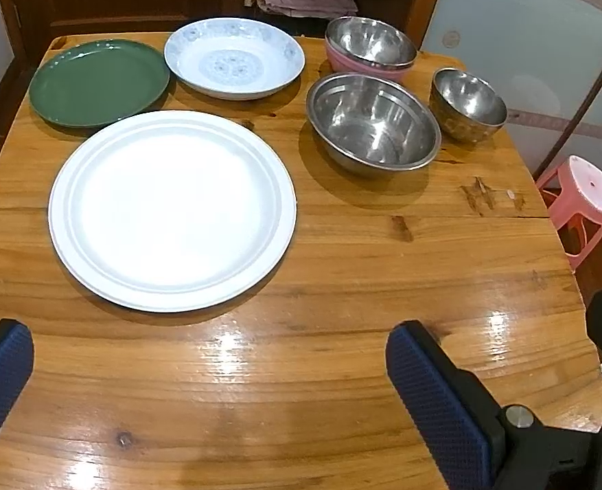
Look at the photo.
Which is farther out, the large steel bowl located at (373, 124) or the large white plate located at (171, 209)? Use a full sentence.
Of the large steel bowl located at (373, 124) and the large white plate located at (171, 209), the more distant from the viewpoint is the large steel bowl.
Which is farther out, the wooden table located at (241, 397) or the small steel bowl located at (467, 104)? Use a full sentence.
Of the wooden table located at (241, 397) and the small steel bowl located at (467, 104), the more distant from the viewpoint is the small steel bowl.
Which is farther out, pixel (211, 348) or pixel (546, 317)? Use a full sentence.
Of pixel (211, 348) and pixel (546, 317), the more distant from the viewpoint is pixel (546, 317).
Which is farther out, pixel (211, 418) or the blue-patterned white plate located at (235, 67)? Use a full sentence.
Of pixel (211, 418) and the blue-patterned white plate located at (235, 67), the more distant from the viewpoint is the blue-patterned white plate located at (235, 67).
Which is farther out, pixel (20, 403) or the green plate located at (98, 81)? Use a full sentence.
Of pixel (20, 403) and the green plate located at (98, 81), the more distant from the viewpoint is the green plate located at (98, 81).
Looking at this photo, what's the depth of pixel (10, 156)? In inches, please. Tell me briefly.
Pixel (10, 156) appears at a camera distance of 14.4 inches.
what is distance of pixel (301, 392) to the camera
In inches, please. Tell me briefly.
The z-distance from the camera to pixel (301, 392) is 12.4 inches.
